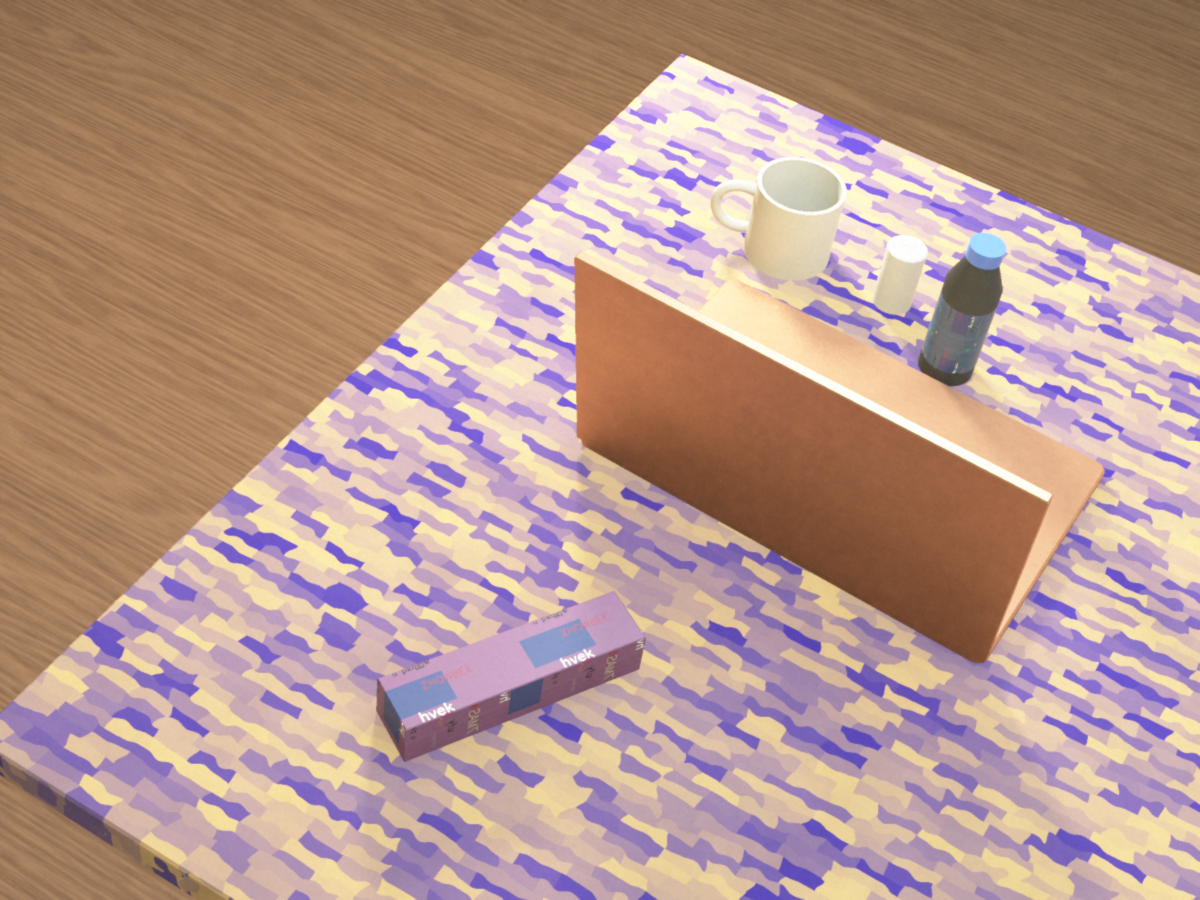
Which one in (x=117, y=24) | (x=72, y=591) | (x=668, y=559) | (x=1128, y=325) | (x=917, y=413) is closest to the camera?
(x=668, y=559)

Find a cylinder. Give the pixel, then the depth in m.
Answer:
(899, 274), 1.530 m

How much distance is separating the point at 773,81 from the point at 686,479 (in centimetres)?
199.3

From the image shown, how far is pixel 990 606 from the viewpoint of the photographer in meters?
1.24

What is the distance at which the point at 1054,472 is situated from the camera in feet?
4.72

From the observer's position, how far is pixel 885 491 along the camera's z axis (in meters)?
1.22

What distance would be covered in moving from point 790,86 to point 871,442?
84.07 inches

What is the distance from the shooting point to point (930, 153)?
312.0 cm

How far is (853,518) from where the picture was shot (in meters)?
1.26

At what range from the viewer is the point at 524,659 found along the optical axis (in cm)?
122.3

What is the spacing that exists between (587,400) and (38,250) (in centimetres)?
161.2

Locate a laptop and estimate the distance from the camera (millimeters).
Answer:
(826, 452), 1222 millimeters

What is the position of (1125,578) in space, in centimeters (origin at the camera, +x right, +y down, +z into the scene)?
(40.8, 10.0, 138.5)

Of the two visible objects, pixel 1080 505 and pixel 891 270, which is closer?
pixel 1080 505

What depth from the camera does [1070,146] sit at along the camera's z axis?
3.18 m

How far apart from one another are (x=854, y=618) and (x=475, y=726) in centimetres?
30.3

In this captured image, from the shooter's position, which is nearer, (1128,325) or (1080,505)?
(1080,505)

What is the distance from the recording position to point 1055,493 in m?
1.42

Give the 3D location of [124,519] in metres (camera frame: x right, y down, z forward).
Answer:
(-0.633, 0.092, 2.375)
